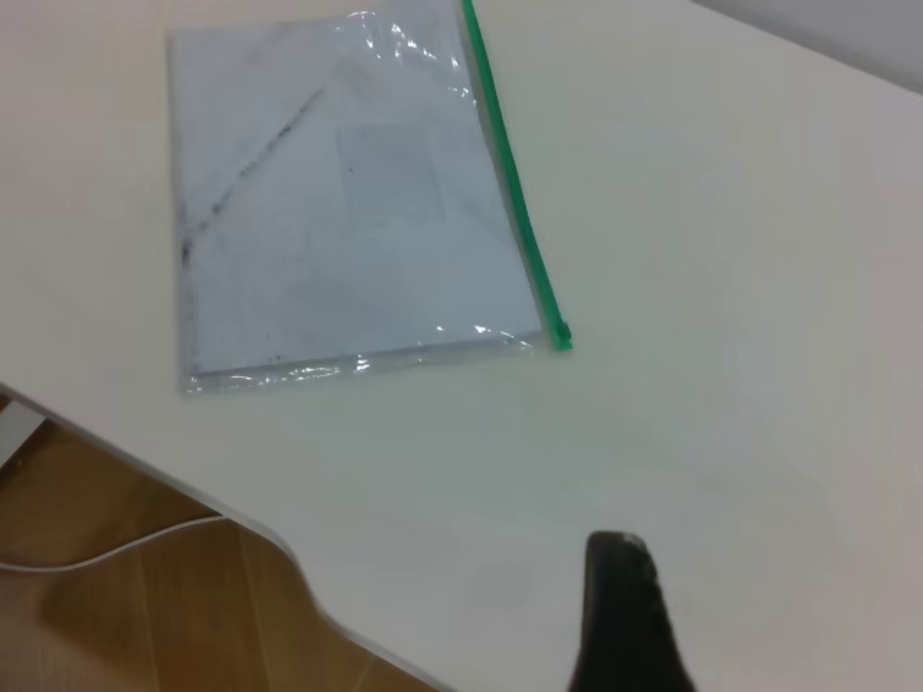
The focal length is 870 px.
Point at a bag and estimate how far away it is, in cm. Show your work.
Location: (348, 216)
Edge pixels: (176, 214), (494, 168)
Apparent span = √((494 - 176)² + (214 - 168)²) = 321 px
Real span ≈ 21.9 cm
Distance = focal length × real span / apparent span = 870 × 21.9 / 321 = 59.4 cm
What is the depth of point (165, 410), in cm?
50.5
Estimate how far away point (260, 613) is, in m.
1.252
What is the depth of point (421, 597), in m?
0.461
